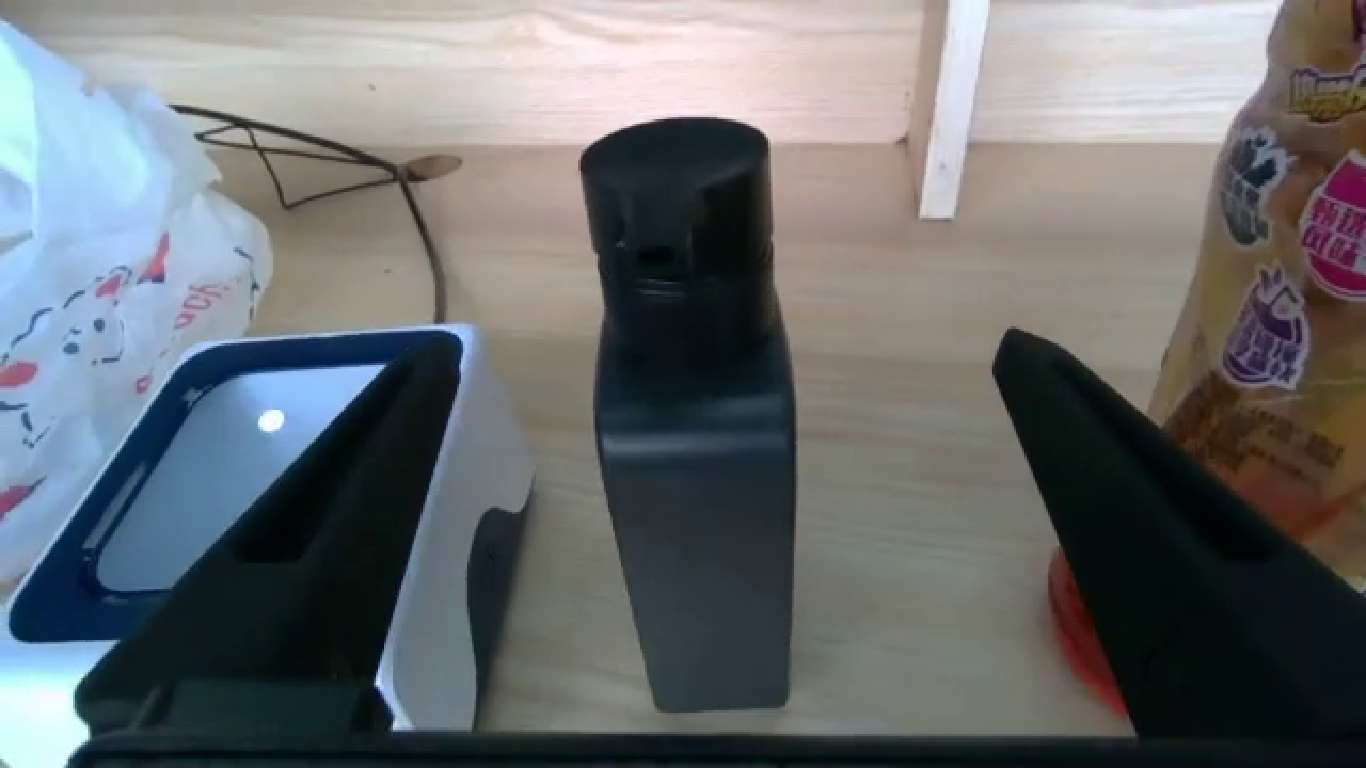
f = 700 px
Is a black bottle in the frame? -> yes
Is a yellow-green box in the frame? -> no
